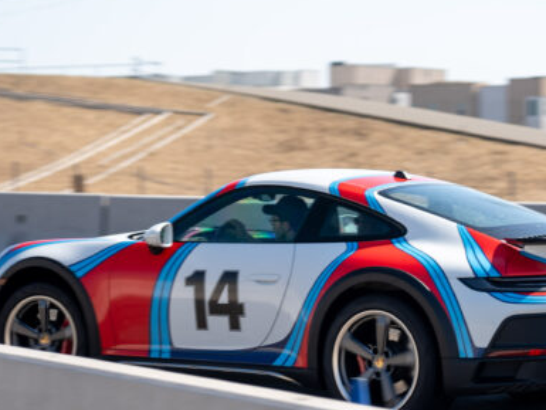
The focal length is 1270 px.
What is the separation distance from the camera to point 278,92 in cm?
5009

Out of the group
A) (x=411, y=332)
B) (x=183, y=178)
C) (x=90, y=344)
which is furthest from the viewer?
(x=183, y=178)

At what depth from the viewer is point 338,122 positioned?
4155 cm

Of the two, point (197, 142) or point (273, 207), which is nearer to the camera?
point (273, 207)

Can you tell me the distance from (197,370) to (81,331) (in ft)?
2.37

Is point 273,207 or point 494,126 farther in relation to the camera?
point 494,126

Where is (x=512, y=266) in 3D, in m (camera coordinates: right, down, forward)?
(1.17, 0.30, 6.14)

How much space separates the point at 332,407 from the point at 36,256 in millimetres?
4375

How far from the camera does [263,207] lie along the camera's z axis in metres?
7.17

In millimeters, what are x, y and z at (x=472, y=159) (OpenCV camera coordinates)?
(5404, -1232, 34133)

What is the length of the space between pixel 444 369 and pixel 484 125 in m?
35.0

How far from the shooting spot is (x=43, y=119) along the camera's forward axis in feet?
153

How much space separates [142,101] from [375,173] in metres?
42.8

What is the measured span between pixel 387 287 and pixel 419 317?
0.80 feet

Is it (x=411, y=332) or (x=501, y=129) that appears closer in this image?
(x=411, y=332)

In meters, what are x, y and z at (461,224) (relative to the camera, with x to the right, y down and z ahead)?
(0.97, 0.10, 6.50)

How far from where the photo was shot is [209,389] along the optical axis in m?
4.07

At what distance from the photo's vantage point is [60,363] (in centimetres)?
451

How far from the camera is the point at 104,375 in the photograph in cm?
436

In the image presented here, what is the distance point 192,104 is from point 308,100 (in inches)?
176

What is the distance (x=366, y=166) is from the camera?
34870 mm

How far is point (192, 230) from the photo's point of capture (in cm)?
733

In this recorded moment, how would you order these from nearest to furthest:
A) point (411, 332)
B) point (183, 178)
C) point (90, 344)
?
point (411, 332), point (90, 344), point (183, 178)
